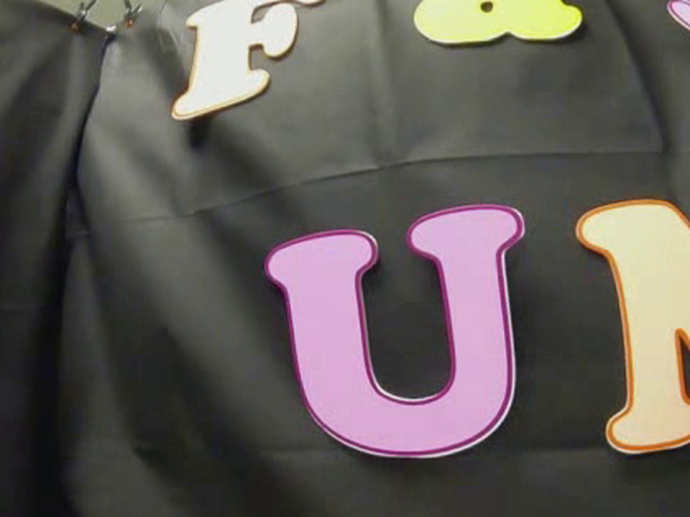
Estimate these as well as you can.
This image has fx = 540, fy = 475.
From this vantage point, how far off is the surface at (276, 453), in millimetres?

606 mm.

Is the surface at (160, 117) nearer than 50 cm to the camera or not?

No.

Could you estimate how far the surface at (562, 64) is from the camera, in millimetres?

599 mm.

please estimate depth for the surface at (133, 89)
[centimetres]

90.6 cm.

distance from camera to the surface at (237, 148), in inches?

29.4 in.

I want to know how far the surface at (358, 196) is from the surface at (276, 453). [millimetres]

378 mm.

